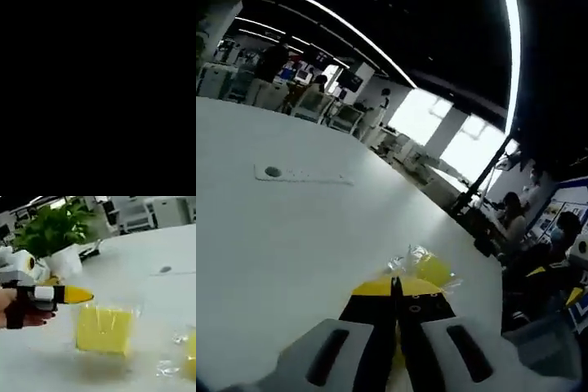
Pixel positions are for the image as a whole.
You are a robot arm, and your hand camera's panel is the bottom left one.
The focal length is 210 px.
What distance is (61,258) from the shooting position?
860mm

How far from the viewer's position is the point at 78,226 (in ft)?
2.820

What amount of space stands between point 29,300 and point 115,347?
0.170 metres

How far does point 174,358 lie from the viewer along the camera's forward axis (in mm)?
320

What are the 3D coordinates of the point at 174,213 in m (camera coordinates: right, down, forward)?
(1.139, -1.283, 2.964)

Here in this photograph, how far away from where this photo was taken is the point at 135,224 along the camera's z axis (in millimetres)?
3462

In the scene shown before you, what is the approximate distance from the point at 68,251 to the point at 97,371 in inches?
23.85

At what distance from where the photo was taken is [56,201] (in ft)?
18.569

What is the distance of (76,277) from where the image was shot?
2.903ft

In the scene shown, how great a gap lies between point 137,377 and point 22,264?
0.280m

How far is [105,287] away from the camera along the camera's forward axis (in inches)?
26.75

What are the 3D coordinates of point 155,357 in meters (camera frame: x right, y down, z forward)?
(0.098, 0.108, 0.340)

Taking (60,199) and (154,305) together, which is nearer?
(154,305)

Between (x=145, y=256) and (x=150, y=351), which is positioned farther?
(x=145, y=256)

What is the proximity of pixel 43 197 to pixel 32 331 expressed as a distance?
5968 mm

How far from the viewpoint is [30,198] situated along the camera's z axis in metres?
5.501
